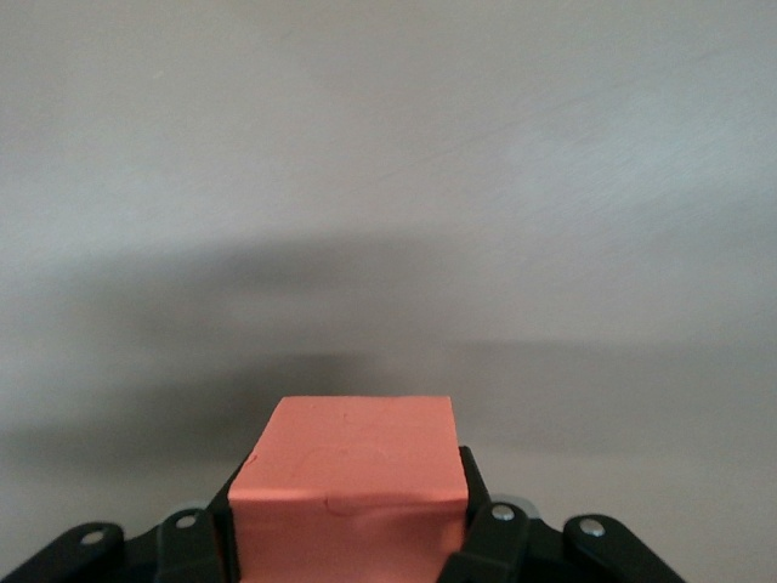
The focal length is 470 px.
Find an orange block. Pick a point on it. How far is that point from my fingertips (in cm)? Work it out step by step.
Where the fingertips would meet: pixel (360, 464), depth ≈ 16.4 cm
Orange block: pixel (349, 491), depth ≈ 12.1 cm
Ahead = object depth − fingertip depth = 12.1 − 16.4 = -4.3 cm
Right of the fingertips ≈ 0.0 cm
Down from the fingertips ≈ -0.9 cm
Straight-line distance = √(ahead² + right² + down²) = √((-4.3)² + 0.0² + (-0.9)²) = 4.4 cm
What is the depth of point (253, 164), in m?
0.273
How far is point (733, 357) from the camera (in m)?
0.260
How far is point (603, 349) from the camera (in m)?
0.267
